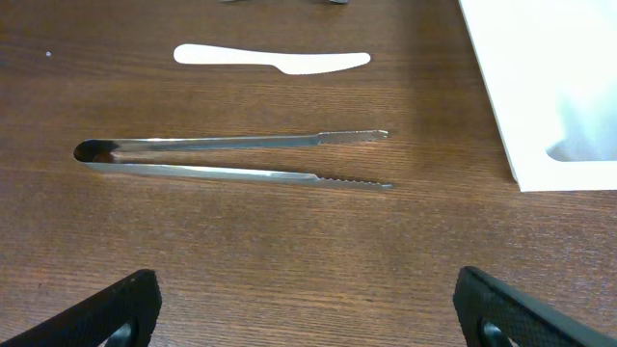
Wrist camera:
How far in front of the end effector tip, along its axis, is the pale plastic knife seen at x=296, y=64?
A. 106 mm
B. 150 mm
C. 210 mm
C
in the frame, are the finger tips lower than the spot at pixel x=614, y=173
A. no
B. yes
B
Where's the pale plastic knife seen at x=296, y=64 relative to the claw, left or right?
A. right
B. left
B
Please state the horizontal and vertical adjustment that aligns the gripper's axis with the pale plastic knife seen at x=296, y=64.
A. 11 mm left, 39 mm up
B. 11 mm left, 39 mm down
A
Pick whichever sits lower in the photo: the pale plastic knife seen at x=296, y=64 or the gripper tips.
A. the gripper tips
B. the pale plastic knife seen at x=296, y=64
A
